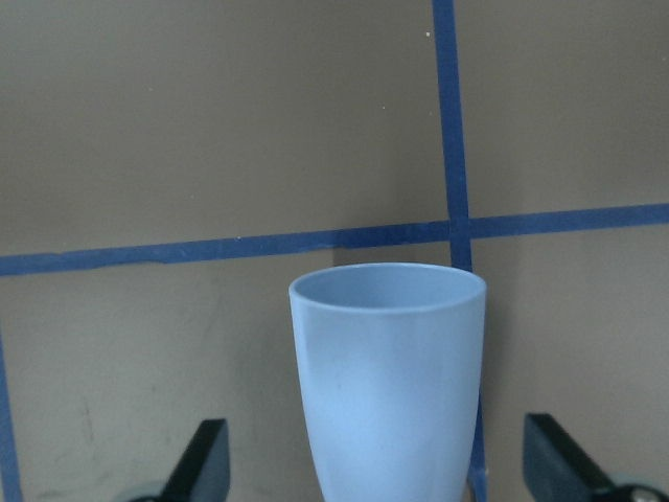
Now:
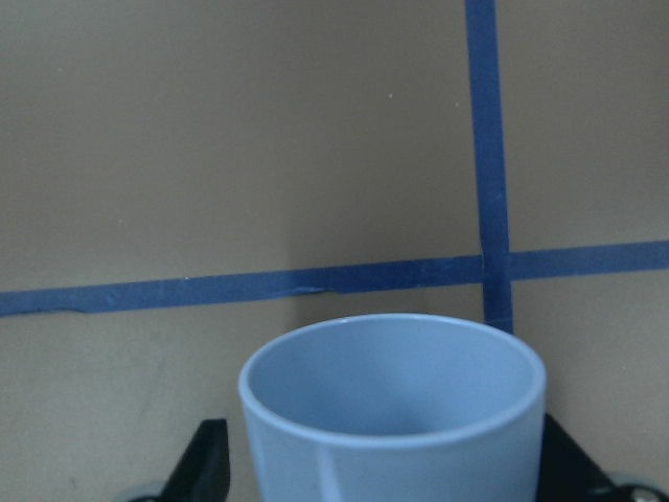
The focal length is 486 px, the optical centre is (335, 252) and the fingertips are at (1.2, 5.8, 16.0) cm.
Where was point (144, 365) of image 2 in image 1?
[207, 301]
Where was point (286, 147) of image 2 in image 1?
[310, 145]
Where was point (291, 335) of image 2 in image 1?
[318, 272]
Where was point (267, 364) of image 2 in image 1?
[302, 288]
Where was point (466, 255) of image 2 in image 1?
[438, 221]
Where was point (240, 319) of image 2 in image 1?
[276, 267]
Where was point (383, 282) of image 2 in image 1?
[379, 240]
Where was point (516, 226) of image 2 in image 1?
[473, 200]
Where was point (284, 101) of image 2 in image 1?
[308, 112]
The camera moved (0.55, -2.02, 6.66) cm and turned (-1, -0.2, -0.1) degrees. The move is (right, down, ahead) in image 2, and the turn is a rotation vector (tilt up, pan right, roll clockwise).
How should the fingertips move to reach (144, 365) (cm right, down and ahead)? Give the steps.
Match in image 1: (207, 301)
Lens distortion: small
Corrected for the turn = (207, 301) rotated by (1, 0.2, 0.1) degrees = (209, 292)
Disparity in y = 292 - 365 = -73 px
Pixels from centre = 292 - 252 = 40 px
Depth = (focal length · move down - pixels from centre · move ahead) / disparity = (486 · (-2.02) - 40 · 6.66) / (-73) = (-981.72 - 266.4) / (-73) = -1248.12 / (-73) = 17.1 cm
Right of the camera = (x - centre x) · depth / focal length = (144 - 335) · 17.1 / 486 = -6.7 cm
Down from the camera = (y - centre y) · depth / focal length = (365 - 252) · 17.1 / 486 = 4.0 cm
From the fingertips = (right, down, depth) - fingertips = (-6.7, 4.0, 17.1) - (1.2, 5.8, 16.0) = (-7.9, -1.8, 1.1) cm
Between the fingers? no
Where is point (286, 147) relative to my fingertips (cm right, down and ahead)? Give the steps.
Match in image 1: (310, 145)
Lens distortion: small
Corrected for the turn = (310, 145) rotated by (1, 0.2, 0.1) degrees = (312, 136)
Disparity in x = 312 - 286 = 26 px
Pixels from centre = 312 - 335 = -23 px
Depth = (focal length · move right - pixels from centre · move ahead) / disparity = (486 · 0.55 - (-23) · 6.66) / 26 = (267.3 - (-153.18)) / 26 = 420.48 / 26 = 16.2 cm
Right of the camera = (x - centre x) · depth / focal length = (286 - 335) · 16.2 / 486 = -1.6 cm
Down from the camera = (y - centre y) · depth / focal length = (147 - 252) · 16.2 / 486 = -3.5 cm
From the fingertips = (right, down, depth) - fingertips = (-1.6, -3.5, 16.2) - (1.2, 5.8, 16.0) = (-2.8, -9.3, 0.2) cm
Between the fingers? no
